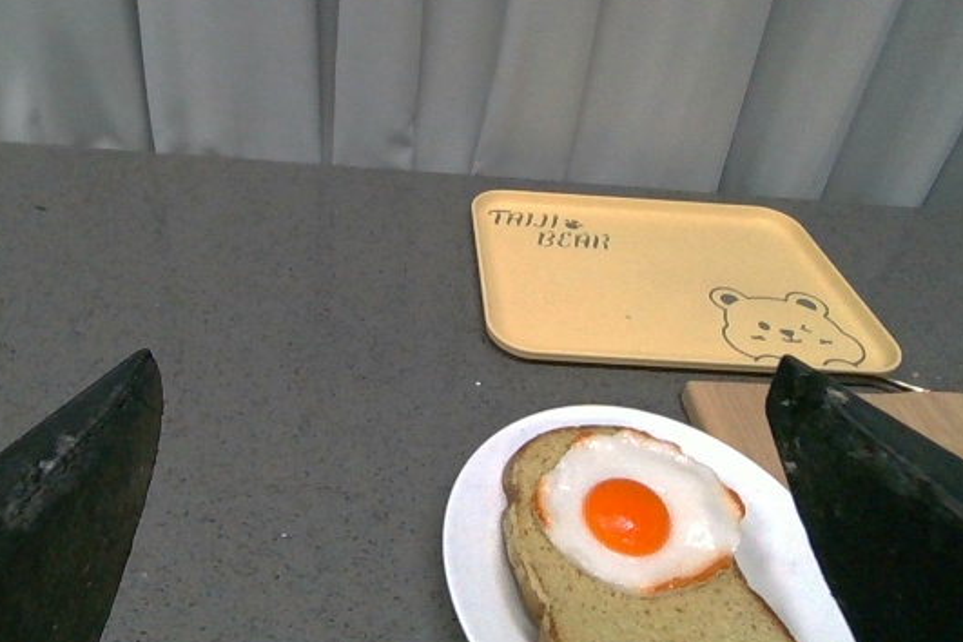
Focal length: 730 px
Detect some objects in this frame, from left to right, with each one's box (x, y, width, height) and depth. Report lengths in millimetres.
1. yellow tray: [472, 190, 429, 184]; 602 mm
2. fried egg: [533, 428, 212, 167]; 347 mm

